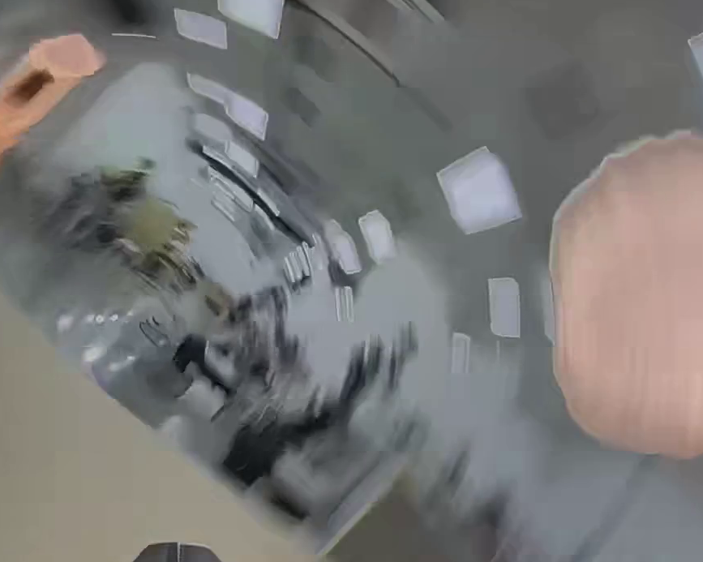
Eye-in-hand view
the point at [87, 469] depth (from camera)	63 centimetres
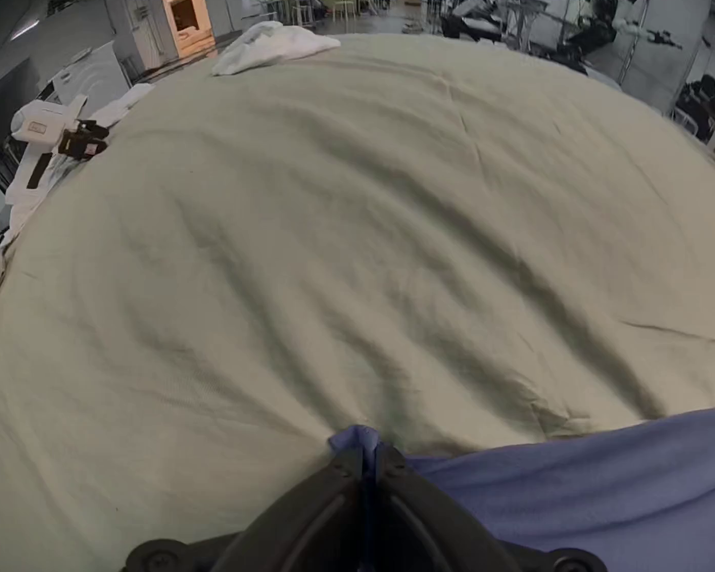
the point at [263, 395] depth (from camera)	10 centimetres
